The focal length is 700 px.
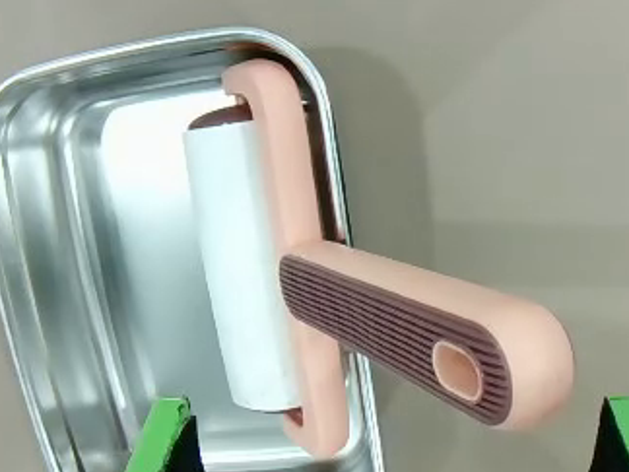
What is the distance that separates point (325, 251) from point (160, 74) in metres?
0.100

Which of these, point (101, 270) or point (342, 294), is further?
point (101, 270)

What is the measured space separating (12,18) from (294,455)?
8.65 inches

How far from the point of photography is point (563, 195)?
256 millimetres

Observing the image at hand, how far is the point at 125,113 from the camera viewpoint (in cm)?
27.1

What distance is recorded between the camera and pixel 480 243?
0.265 meters

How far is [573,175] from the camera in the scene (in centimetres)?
25.5

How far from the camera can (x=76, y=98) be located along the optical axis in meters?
0.257

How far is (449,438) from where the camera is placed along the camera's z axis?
11.13 inches

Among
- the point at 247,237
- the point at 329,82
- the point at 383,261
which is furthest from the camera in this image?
the point at 329,82

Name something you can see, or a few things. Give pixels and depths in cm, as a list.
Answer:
- pan (61,348): 26.6 cm
- roller (294,290): 20.9 cm

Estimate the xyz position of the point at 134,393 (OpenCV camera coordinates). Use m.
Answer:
(-0.079, 0.068, 0.296)

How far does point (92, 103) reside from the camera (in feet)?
0.873

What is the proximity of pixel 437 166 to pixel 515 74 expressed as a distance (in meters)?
0.045

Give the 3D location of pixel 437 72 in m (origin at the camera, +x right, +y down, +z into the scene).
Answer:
(0.045, -0.061, 0.254)

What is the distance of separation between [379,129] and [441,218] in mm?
41

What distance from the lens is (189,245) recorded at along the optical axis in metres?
0.280

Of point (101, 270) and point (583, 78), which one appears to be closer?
point (583, 78)
